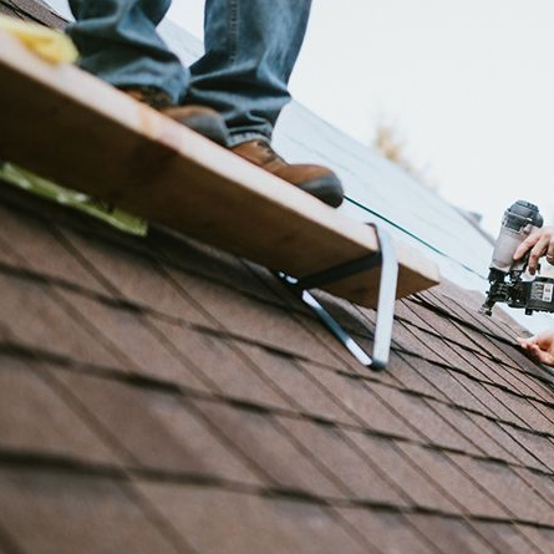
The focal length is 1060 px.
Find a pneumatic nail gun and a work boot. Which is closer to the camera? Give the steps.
Pneumatic nail gun: pixel (530, 283), depth ≈ 329.1 cm
Work boot: pixel (293, 173), depth ≈ 209.4 cm
Comparison: 209.4 < 329.1
Answer: work boot
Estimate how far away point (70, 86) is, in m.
1.644
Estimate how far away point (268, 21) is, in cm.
225.7
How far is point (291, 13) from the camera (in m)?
2.301
